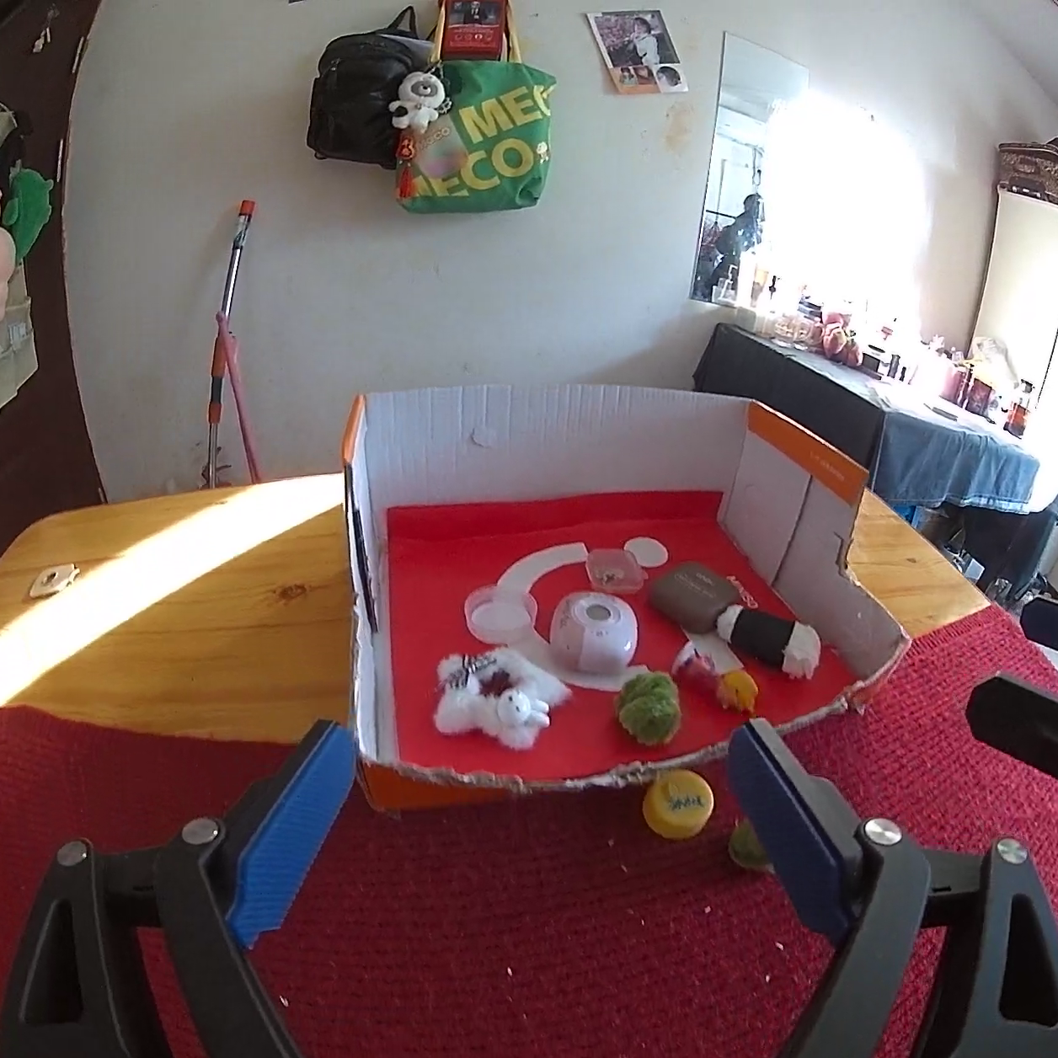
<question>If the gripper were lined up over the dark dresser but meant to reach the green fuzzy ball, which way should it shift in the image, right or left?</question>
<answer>Left.</answer>
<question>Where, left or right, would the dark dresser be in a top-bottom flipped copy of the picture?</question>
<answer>Right.</answer>
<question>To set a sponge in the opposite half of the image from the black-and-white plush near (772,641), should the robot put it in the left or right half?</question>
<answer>Left.</answer>
